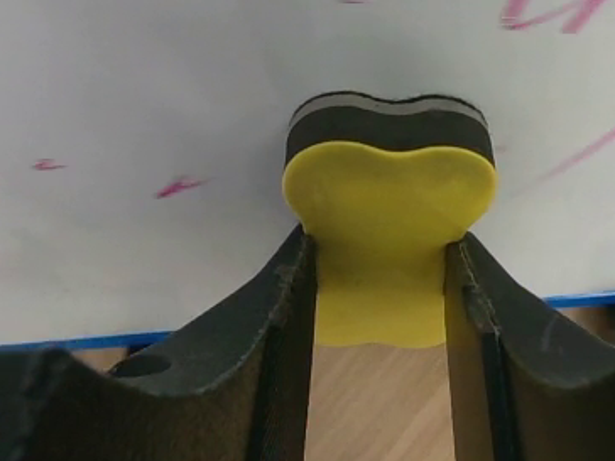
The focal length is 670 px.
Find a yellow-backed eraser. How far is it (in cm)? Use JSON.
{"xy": [387, 176], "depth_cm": 12.0}
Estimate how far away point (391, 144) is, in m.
0.12
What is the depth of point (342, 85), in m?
0.12
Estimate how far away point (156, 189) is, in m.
0.14
